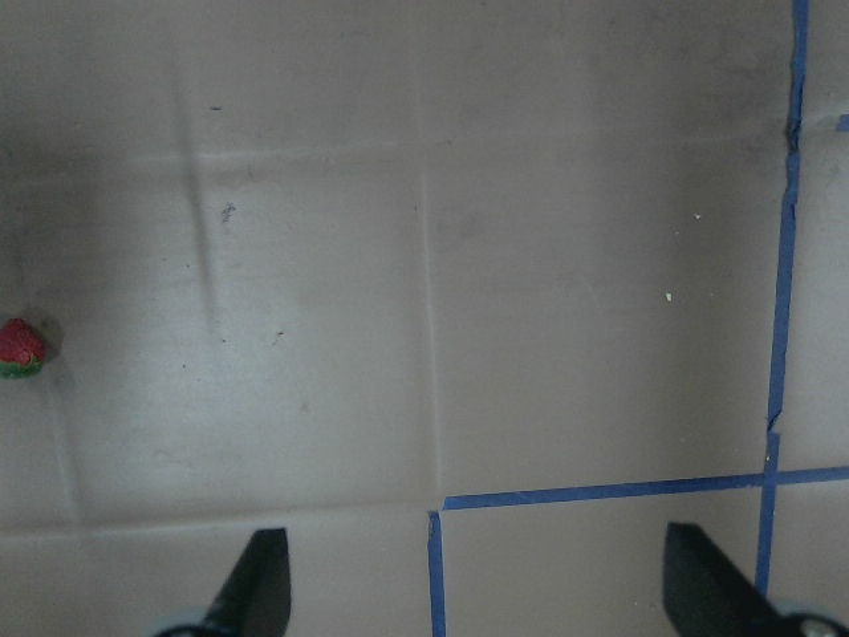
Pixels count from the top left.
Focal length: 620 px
Operator: Give the lateral move that would center the gripper on the small red strawberry near column 21, row 348.
A) 10.2 in to the right
B) 10.2 in to the left
Robot: B
Operator: How far forward until the jaws are level with the small red strawberry near column 21, row 348?
A) 8.4 in
B) 13.6 in
C) 5.2 in
Robot: A
Operator: Please report the up or down distance, in the wrist camera image, between the gripper's pointing line and the small red strawberry near column 21, row 348.
Robot: 0.7 in up
